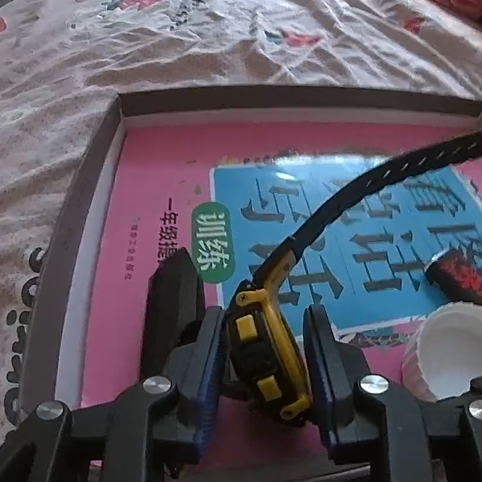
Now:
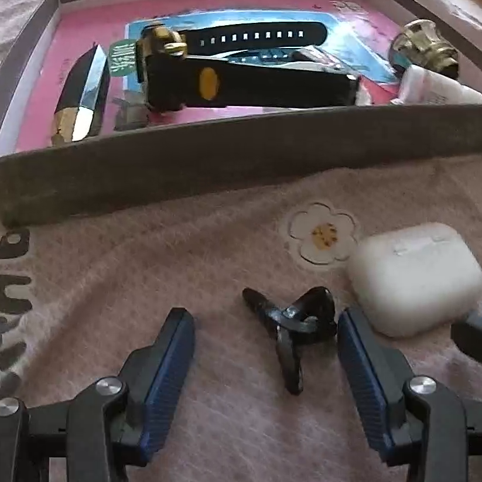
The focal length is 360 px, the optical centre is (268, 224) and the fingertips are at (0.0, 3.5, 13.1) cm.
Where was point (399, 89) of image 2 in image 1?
out of view
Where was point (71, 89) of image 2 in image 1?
[160, 330]
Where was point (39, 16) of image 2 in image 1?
[98, 145]
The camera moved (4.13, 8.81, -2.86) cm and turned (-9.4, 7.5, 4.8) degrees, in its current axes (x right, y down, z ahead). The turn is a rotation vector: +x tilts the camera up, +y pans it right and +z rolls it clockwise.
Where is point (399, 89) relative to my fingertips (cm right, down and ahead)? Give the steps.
Match in image 1: out of view, so can't triangulate
Depth ≈ 18.9 cm
Right of the camera ≈ 7.6 cm
Down from the camera ≈ -7.9 cm
Offset = (right, down, depth) - fingertips = (7.6, -7.9, 18.9) - (0.0, 3.5, 13.1) = (7.6, -11.4, 5.8) cm
Between the fingers? no
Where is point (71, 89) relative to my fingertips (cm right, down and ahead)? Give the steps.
Match in image 1: (160, 330)
Lens distortion: too large to triangulate
Depth ≈ 13.9 cm
Right of the camera ≈ -9.0 cm
Down from the camera ≈ -6.2 cm
Offset = (right, down, depth) - fingertips = (-9.0, -6.2, 13.9) - (0.0, 3.5, 13.1) = (-9.0, -9.7, 0.8) cm
Between the fingers? no
